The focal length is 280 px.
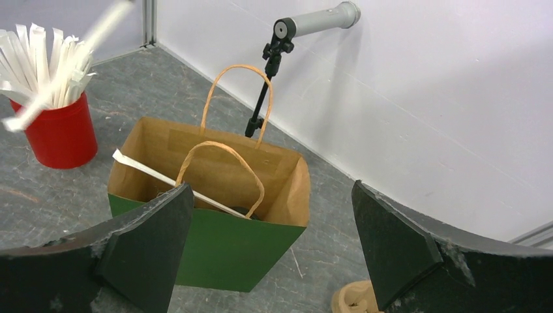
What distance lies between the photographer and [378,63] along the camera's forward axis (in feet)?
2.052

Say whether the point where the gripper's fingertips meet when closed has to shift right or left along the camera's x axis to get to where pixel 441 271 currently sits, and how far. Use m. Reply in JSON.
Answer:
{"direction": "right", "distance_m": 0.044}

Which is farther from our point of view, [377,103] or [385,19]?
[377,103]

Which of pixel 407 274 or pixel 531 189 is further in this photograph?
pixel 531 189

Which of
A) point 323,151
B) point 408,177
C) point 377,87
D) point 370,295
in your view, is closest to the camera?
point 370,295

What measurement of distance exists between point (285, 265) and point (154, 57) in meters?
0.728

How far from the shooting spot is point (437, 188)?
27.51 inches

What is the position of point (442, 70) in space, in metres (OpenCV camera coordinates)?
(0.341, -0.177, 0.570)

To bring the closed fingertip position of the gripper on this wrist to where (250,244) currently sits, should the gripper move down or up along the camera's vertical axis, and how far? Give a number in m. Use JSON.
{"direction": "down", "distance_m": 0.091}

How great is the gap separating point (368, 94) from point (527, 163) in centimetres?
35.2

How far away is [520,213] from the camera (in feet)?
2.060

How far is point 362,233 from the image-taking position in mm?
132

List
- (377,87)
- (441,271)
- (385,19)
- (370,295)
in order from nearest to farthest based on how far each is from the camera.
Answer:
(441,271), (370,295), (385,19), (377,87)

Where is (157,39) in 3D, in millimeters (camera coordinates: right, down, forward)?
(-396, -397, 942)

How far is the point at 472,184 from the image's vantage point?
65.0 centimetres

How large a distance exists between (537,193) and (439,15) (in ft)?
1.400

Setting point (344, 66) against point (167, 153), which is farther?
point (344, 66)

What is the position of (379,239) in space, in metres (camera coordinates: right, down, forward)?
(0.042, 0.033, 0.112)

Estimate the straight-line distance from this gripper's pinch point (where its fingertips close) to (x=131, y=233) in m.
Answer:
0.077

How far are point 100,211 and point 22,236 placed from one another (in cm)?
11.2

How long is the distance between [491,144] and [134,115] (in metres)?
0.814

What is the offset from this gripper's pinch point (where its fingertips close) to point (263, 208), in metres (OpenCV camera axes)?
(-0.018, 0.072, 0.334)

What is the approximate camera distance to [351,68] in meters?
0.662

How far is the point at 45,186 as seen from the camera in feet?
1.693

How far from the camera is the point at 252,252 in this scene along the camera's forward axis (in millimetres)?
363

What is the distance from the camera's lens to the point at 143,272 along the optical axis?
3.71 inches

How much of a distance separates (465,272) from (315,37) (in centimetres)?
68.5
